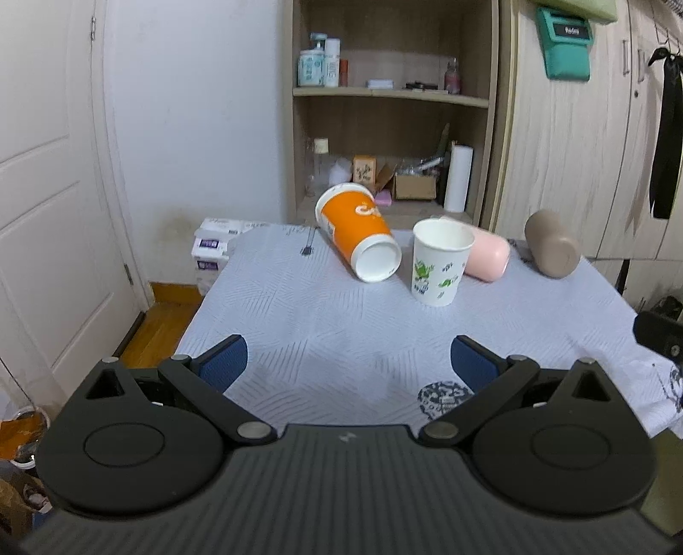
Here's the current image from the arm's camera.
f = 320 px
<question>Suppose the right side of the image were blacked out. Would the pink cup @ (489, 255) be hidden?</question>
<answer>Yes.</answer>
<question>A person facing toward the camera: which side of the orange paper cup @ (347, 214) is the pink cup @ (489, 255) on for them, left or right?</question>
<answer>Left.</answer>
